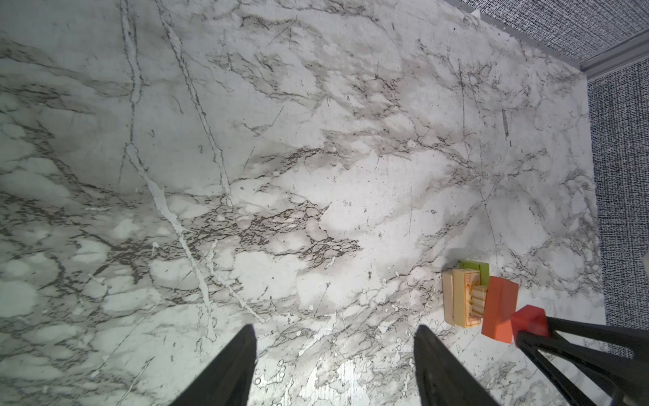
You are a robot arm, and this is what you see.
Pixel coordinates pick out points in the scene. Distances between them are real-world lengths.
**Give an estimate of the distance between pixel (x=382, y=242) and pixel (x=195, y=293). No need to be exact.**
About 18cm, straight-line.

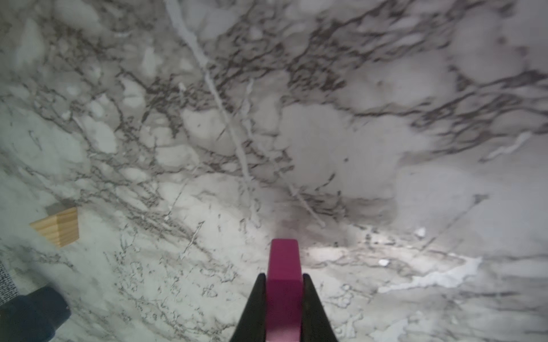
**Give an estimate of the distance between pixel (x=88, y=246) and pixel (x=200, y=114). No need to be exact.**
About 19cm, straight-line.

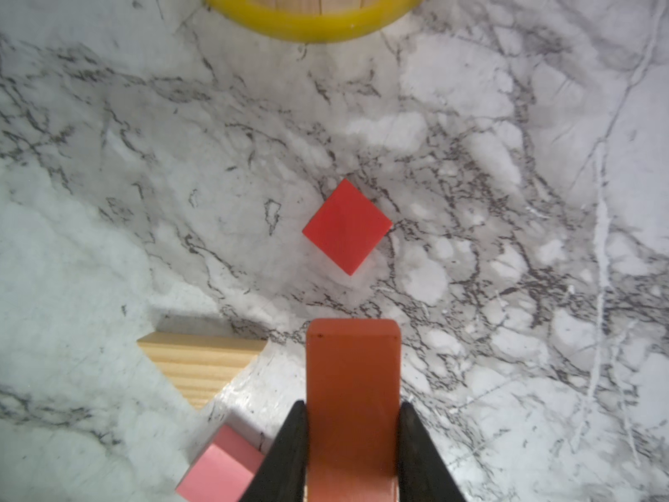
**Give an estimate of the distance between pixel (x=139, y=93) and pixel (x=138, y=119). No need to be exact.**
About 1cm, straight-line.

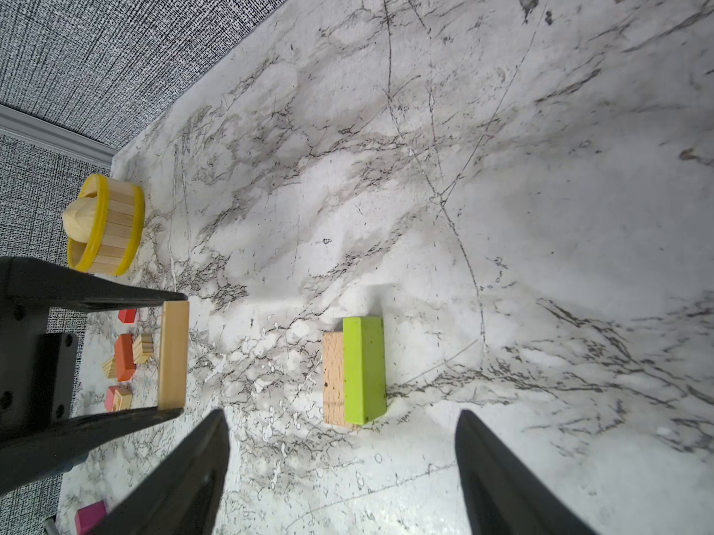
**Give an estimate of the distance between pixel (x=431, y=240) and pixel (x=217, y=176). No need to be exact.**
About 30cm, straight-line.

